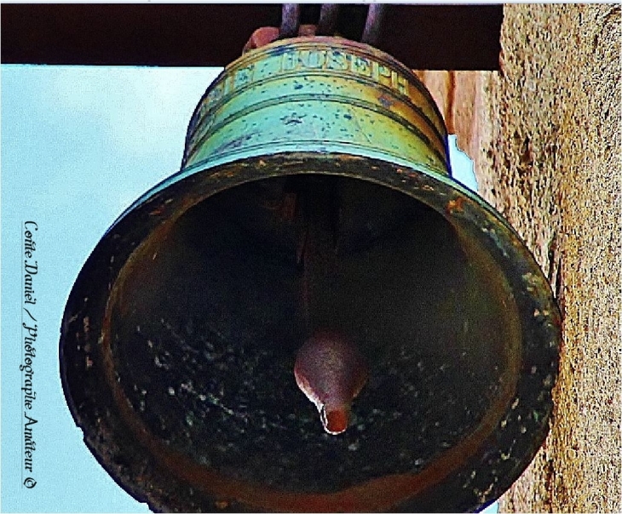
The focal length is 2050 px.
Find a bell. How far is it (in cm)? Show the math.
Pixel: (298, 271)
Edge pixels: (63, 377), (523, 244)
Apparent span = √((523 - 63)² + (377 - 244)²) = 479 px
Real span ≈ 48.8 cm
Distance = focal length × real span / apparent span = 2050 × 48.8 / 479 = 208.9 cm
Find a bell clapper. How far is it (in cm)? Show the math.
Pixel: (331, 377)
Edge pixels: (324, 331), (339, 433)
Apparent span = √((339 - 324)² + (433 - 331)²) = 103 px
Real span ≈ 10.1 cm
Distance = focal length × real span / apparent span = 2050 × 10.1 / 103 = 201.0 cm
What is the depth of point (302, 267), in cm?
219.3
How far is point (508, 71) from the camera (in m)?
2.664
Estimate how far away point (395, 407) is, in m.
2.121
